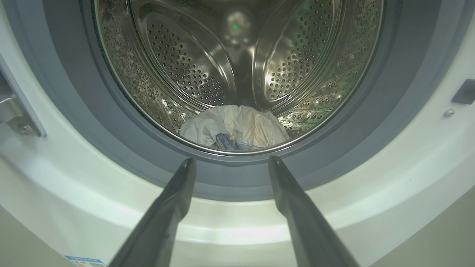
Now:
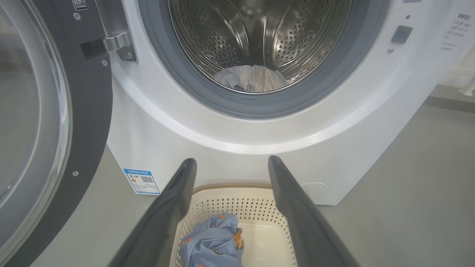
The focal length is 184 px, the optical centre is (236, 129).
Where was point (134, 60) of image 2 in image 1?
[37, 134]
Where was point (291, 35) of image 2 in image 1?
[285, 66]
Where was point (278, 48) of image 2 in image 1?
[270, 81]
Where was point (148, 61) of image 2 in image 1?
[60, 133]
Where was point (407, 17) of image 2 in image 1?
out of view
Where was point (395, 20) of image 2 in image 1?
[462, 72]
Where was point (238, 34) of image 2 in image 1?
[221, 66]
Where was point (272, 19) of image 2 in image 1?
[261, 49]
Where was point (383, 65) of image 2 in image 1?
[434, 132]
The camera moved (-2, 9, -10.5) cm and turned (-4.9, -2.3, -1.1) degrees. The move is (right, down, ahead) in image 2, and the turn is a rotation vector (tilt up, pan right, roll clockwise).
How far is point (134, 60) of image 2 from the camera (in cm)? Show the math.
Same point in image 1: (37, 134)
Lens distortion: too large to triangulate
Depth ≈ 26.9 cm
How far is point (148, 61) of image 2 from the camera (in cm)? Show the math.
Same point in image 1: (60, 133)
Lens distortion: too large to triangulate
Depth ≈ 27.2 cm
